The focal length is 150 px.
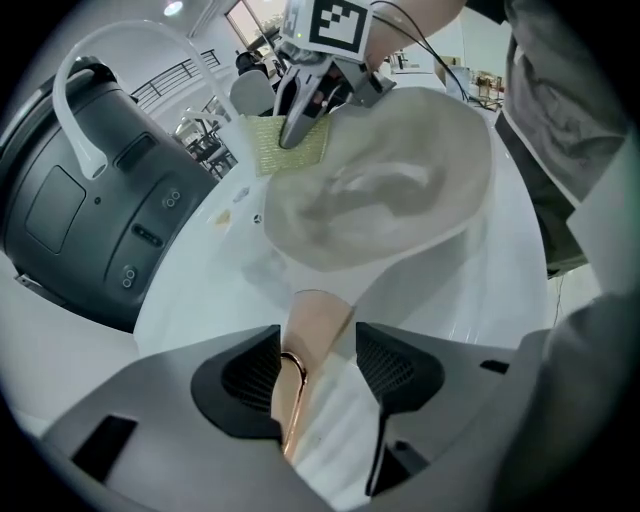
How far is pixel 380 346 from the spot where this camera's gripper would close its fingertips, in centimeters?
5.3

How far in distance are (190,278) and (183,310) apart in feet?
0.17

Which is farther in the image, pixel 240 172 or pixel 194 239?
pixel 240 172

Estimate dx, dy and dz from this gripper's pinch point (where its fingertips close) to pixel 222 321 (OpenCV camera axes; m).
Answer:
(-0.152, 0.050, 0.083)

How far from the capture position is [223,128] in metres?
0.18

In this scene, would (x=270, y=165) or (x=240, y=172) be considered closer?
(x=270, y=165)

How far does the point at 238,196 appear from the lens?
0.25m

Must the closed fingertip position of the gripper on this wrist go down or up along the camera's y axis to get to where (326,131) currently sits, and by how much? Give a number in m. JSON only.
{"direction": "up", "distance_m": 0.237}

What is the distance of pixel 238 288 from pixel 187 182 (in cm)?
35.2

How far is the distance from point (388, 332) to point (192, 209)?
1.636 feet

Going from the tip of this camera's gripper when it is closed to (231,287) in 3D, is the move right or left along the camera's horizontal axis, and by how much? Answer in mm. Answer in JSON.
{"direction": "left", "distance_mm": 149}

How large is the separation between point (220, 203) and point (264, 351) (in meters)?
0.28

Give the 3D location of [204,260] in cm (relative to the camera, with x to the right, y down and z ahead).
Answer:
(-18.6, 1.3, 21.2)

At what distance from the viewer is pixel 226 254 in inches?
8.91

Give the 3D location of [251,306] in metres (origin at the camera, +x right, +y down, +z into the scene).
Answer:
(-0.095, 0.076, 0.197)

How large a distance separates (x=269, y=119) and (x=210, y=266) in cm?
22.6

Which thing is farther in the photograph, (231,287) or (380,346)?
(231,287)

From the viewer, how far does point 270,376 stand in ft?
0.25

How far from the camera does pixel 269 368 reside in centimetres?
7.5

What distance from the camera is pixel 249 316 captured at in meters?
0.19

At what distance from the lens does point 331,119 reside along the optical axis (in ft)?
0.60

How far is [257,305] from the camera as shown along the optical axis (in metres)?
0.20

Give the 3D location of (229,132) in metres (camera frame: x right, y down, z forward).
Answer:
(-0.147, -0.198, 0.188)

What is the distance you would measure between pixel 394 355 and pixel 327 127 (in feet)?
0.88

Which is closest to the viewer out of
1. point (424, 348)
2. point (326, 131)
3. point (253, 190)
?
point (424, 348)

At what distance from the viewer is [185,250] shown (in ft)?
0.72

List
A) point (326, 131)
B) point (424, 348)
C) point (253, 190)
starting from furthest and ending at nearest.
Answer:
point (253, 190) > point (326, 131) > point (424, 348)
